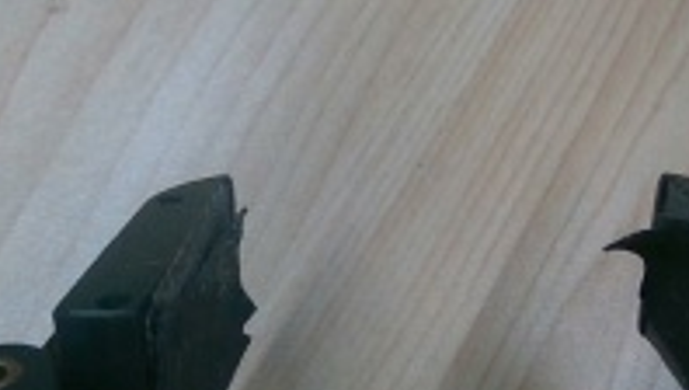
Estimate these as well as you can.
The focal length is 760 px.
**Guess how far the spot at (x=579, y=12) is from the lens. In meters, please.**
about 0.155 m

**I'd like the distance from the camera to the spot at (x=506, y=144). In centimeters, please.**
about 13.8 cm

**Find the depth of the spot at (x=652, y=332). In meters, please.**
about 0.116 m

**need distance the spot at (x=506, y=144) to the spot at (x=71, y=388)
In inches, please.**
about 3.6 in

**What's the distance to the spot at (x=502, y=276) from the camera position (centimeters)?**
about 12.6 cm

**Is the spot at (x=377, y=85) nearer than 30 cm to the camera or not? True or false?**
true

